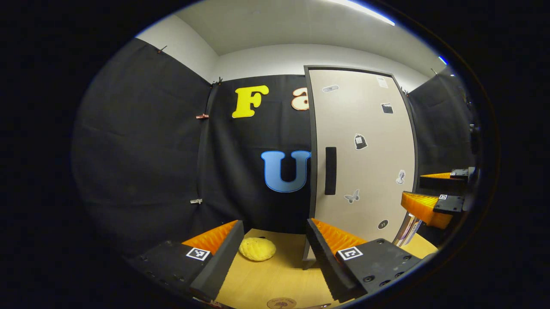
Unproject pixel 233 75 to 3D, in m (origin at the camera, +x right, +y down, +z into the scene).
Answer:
(-0.395, -0.930, 1.127)

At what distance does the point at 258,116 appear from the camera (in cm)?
95.4

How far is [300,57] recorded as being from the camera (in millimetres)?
1057

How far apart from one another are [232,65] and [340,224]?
5.670ft

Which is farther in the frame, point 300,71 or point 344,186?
point 300,71

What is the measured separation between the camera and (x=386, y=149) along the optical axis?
1.051 feet

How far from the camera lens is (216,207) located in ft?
2.985

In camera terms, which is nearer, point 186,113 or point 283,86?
point 186,113

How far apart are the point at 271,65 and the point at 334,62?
66.8 cm

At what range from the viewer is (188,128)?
82.4 cm

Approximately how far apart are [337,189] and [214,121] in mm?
973

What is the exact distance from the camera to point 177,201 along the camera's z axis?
0.688 metres

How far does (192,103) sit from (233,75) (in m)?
0.607

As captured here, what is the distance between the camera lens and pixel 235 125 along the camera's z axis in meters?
0.967

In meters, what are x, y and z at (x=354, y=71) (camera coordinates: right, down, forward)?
(0.314, -0.377, 0.363)

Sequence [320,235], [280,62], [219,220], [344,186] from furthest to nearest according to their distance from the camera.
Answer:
[280,62] > [219,220] > [344,186] > [320,235]

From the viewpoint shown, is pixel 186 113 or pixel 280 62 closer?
pixel 186 113

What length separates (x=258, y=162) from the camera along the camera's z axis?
3.025 feet

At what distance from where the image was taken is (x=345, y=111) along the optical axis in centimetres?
36.9

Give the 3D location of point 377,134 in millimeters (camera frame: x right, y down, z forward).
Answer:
(325, -77, 332)

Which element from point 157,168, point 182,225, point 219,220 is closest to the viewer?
point 157,168

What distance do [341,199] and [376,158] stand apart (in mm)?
178

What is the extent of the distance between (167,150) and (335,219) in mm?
928
